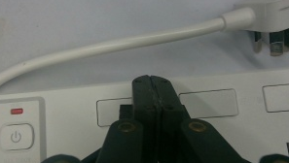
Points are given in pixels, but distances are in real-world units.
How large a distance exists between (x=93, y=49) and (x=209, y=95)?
68 millimetres

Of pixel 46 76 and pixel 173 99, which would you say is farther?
pixel 46 76

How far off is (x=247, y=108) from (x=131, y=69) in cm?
7.1

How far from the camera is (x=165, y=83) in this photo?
97mm

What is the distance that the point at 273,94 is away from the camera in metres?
0.11

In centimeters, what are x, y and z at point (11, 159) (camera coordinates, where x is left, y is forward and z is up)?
(7.1, 10.7, -4.2)

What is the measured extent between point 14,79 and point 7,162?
0.06m

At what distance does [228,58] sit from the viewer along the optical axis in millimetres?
143

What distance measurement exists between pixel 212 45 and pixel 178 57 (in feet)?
0.08

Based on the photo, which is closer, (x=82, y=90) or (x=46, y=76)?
(x=82, y=90)

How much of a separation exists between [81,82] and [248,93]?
0.329 feet

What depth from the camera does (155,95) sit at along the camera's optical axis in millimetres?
86

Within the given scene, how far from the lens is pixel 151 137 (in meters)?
0.08

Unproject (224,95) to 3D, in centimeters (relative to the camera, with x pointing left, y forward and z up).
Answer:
(-4.1, 11.4, -0.7)

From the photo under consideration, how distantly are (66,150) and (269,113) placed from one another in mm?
107

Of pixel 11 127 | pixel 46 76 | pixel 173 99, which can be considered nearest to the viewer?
pixel 173 99

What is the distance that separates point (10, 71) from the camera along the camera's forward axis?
0.13 meters

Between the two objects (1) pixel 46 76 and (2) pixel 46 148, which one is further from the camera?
(1) pixel 46 76

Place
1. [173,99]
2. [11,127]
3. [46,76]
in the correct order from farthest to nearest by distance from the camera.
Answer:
[46,76], [11,127], [173,99]

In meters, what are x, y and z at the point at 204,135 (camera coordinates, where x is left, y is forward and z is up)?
(-0.019, 0.067, -0.017)

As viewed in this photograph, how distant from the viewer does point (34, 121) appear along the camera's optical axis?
0.360ft

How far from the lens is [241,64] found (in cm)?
14.2

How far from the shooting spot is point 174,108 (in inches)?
2.98
